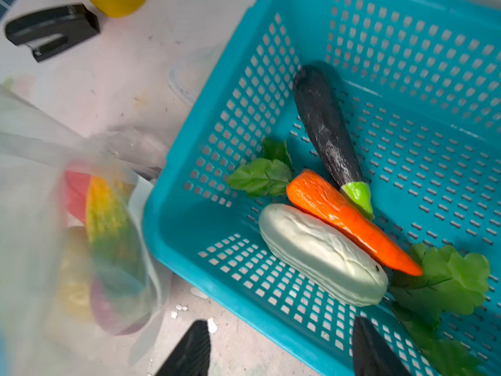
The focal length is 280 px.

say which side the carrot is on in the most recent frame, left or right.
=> right
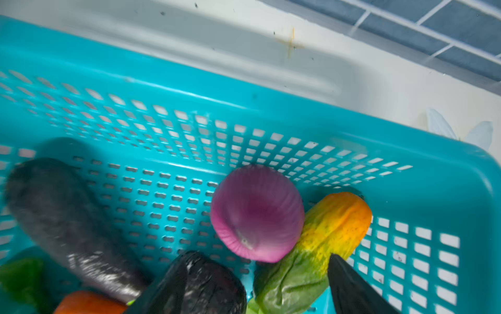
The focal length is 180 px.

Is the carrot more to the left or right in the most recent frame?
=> left
